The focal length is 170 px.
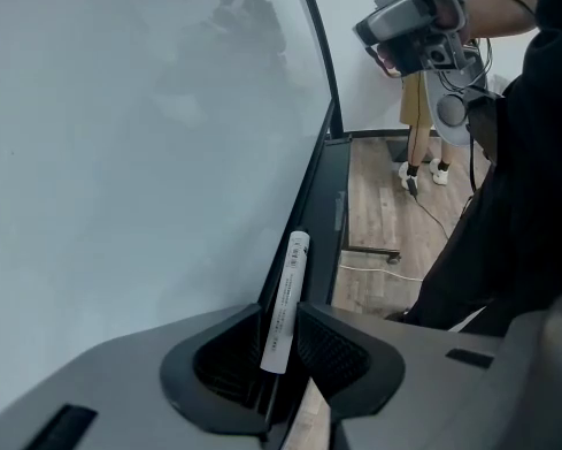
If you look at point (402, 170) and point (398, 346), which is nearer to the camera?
point (398, 346)

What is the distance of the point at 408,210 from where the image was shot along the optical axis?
39.36 inches

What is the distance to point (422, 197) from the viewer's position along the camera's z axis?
993 millimetres

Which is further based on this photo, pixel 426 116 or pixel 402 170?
pixel 402 170

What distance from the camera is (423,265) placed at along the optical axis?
31.10 inches

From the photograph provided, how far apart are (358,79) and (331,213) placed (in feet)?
5.71

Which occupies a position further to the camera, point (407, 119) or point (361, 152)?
point (361, 152)

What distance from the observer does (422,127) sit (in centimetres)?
79.2

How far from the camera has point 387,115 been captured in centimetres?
133.7

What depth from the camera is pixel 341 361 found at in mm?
64

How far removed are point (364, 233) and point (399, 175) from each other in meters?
0.51

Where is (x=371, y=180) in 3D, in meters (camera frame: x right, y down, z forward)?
(0.727, -0.353, 1.270)

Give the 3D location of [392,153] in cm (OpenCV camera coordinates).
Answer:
(96.9, -60.8, 128.6)

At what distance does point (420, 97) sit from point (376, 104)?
0.75m

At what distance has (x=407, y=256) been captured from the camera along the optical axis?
2.803 feet

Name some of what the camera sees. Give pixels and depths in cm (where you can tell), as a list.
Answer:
- ledge (320, 181): 19.8 cm
- marker (285, 296)

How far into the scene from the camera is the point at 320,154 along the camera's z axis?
0.23m

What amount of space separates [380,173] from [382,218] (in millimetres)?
458
